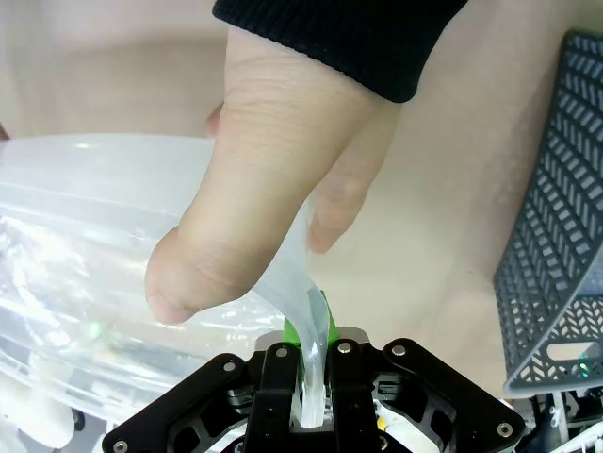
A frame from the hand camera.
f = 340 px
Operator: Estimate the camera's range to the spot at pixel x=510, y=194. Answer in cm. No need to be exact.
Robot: Roughly 26 cm from the viewpoint.
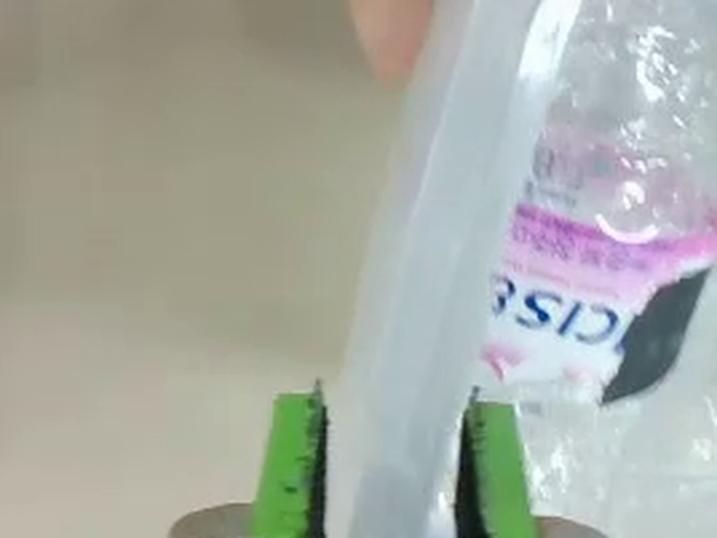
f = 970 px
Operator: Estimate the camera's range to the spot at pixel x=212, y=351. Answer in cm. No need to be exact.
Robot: Roughly 34 cm from the viewpoint.
